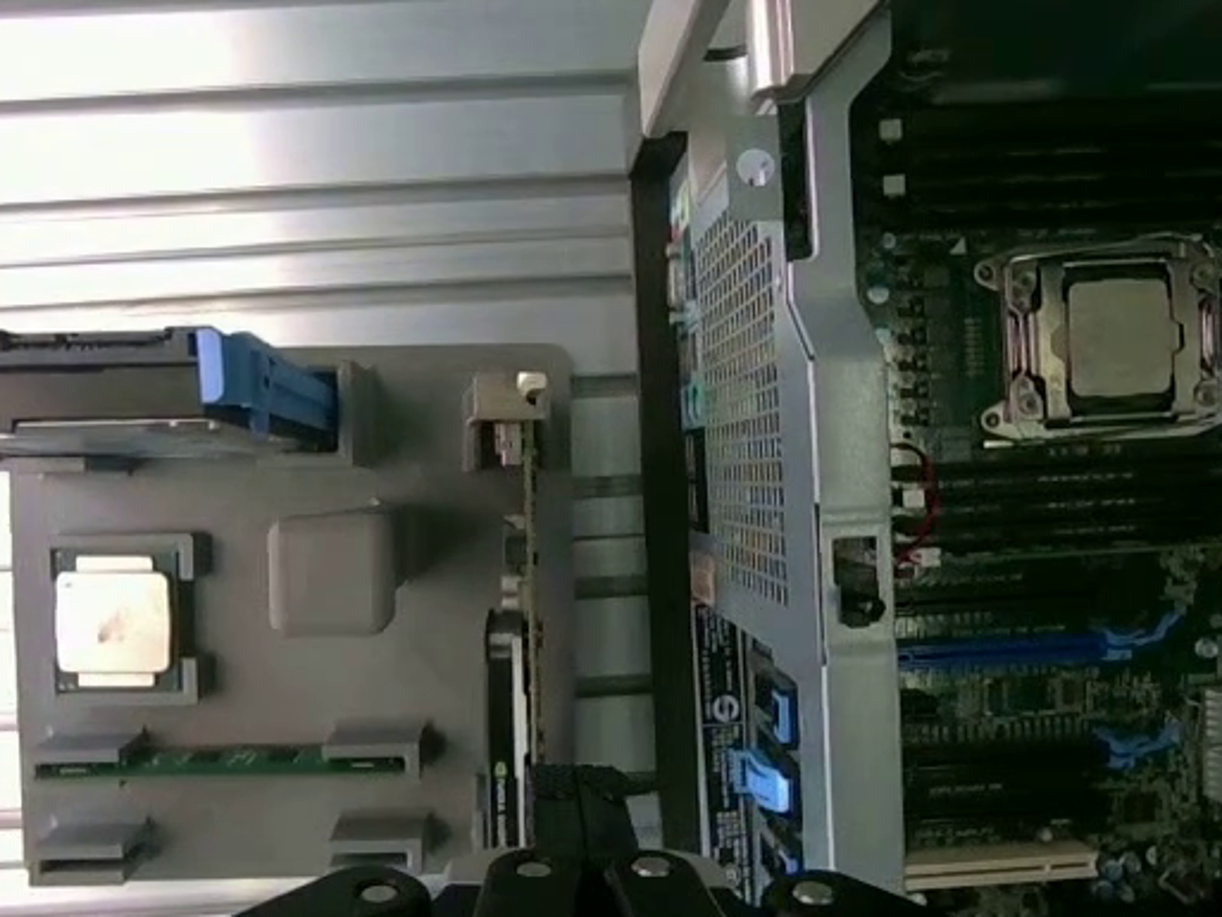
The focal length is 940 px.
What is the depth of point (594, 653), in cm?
37.7
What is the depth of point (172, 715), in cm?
36.7
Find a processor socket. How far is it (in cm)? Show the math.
Pixel: (1111, 327)
Edge pixels: (1006, 344), (1218, 333)
Size in the image = sqrt((1218 - 1006)^2 + (344 - 333)^2) = 212 px
True size: about 8.2 cm
Distance = focal length * true size / size in the image = 940 * 8.2 / 212 = 36.4 cm
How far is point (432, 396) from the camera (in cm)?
36.7
